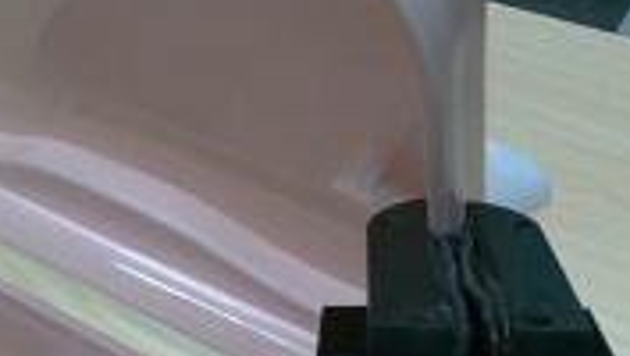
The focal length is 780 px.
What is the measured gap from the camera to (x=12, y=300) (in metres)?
0.23

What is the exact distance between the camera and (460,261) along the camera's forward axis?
0.10 meters

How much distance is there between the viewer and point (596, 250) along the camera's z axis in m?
0.39

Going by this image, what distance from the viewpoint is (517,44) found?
1.706ft

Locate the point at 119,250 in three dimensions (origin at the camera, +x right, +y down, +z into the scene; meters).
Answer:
(-0.056, 0.021, 0.229)

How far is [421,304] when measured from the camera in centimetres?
8.2

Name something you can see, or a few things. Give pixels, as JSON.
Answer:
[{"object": "pink plastic lid", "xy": [161, 58]}]

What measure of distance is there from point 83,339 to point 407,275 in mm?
160

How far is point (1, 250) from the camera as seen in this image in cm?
41.5

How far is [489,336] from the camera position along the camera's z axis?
0.08m

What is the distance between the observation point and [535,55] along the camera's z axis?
510 millimetres

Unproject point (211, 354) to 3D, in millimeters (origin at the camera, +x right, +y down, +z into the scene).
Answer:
(-47, 82, 360)
